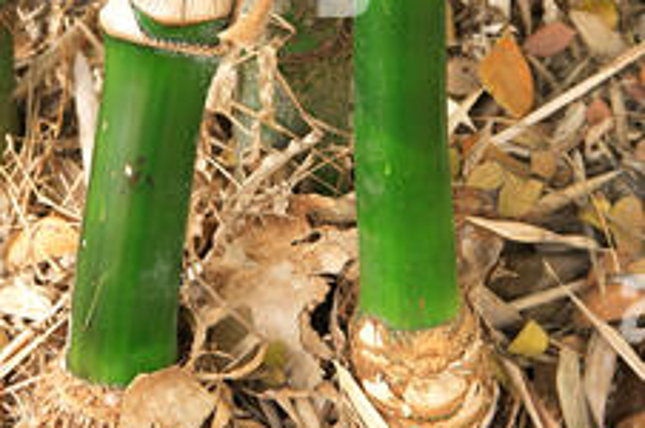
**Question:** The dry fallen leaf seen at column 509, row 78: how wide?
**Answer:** 0.03 metres.

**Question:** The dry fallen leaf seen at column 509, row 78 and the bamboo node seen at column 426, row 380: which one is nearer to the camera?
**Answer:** The bamboo node.

